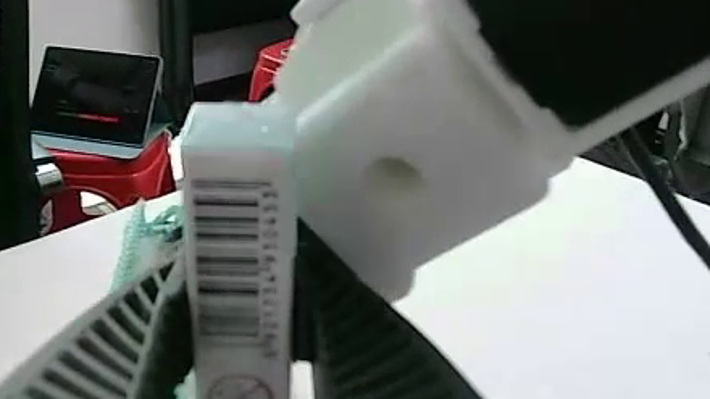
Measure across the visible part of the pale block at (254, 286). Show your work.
Actual size: about 1.6 cm
Opposite edges: (187, 286), (292, 286)
Size in pixels = 292 - 187 = 105 px
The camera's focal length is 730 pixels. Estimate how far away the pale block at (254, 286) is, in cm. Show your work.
Distance = focal length * actual size / size in pixels = 730 * 1.6 / 105 = 11.1 cm
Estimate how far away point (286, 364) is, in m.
0.115
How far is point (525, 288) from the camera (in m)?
0.521
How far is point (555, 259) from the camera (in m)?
0.557
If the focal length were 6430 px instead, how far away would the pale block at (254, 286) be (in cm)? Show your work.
Distance = focal length * actual size / size in pixels = 6430 * 1.6 / 105 = 98.0 cm
